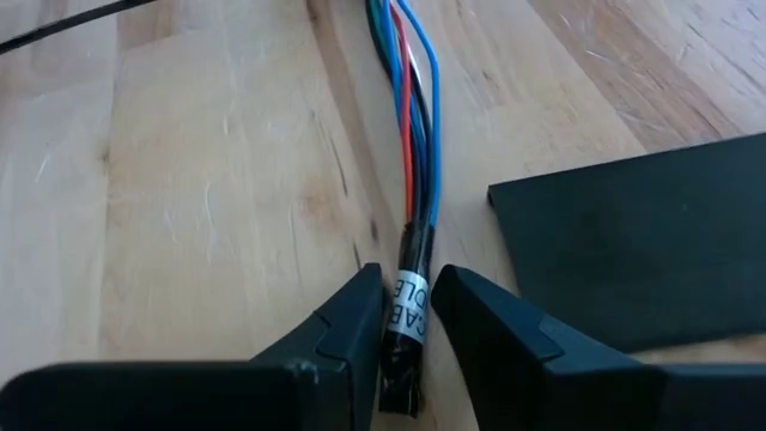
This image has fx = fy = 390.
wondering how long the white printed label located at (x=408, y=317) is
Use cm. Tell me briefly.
It's 1.5 cm long.
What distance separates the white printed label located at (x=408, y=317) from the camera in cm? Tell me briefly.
I'd say 9.6 cm.
